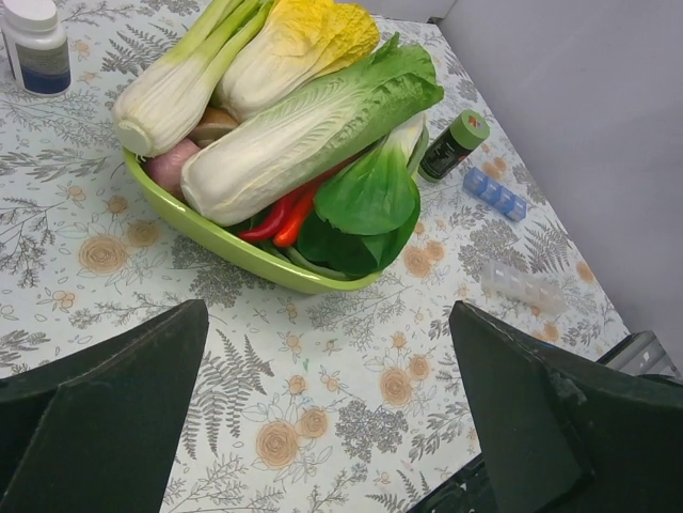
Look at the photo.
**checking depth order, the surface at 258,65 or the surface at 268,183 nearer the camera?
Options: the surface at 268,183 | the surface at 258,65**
the surface at 268,183

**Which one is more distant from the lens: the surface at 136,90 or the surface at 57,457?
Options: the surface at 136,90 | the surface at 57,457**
the surface at 136,90

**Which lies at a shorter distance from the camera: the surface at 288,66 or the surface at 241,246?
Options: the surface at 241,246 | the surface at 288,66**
the surface at 241,246

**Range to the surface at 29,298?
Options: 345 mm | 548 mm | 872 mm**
345 mm

